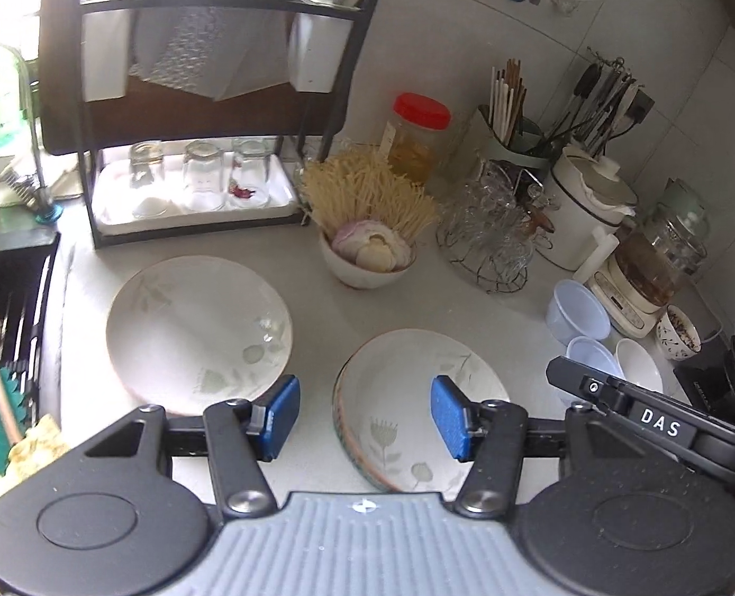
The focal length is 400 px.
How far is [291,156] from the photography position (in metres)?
0.574

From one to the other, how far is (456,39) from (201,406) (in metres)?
0.630

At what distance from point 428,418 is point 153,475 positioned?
36.0 cm

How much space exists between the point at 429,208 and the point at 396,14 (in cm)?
30.4

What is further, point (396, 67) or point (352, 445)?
point (396, 67)

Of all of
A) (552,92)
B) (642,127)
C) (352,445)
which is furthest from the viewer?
(642,127)

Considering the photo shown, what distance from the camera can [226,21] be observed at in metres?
0.286

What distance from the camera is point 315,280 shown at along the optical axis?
483mm

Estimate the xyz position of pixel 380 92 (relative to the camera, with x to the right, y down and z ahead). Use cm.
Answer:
(2.0, -32.8, 57.6)

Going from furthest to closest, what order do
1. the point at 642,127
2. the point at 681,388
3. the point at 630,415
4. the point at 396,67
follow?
1. the point at 642,127
2. the point at 681,388
3. the point at 396,67
4. the point at 630,415

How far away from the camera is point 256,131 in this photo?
0.471 m

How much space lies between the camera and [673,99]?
82.3 centimetres

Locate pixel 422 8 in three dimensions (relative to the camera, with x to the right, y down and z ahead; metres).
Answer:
(0.082, -0.432, 0.474)

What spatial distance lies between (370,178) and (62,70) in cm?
36.6

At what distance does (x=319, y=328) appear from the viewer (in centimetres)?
43.8

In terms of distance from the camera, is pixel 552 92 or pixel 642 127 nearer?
pixel 552 92

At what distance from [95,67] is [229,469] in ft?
1.244

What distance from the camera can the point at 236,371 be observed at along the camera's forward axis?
36.9cm

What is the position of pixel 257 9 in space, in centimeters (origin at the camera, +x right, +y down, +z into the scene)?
(-10.3, -27.0, 28.8)

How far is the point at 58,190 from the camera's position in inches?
16.69

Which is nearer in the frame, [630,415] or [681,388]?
[630,415]

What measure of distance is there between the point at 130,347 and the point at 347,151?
1.090 ft

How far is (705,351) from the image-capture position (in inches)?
27.96
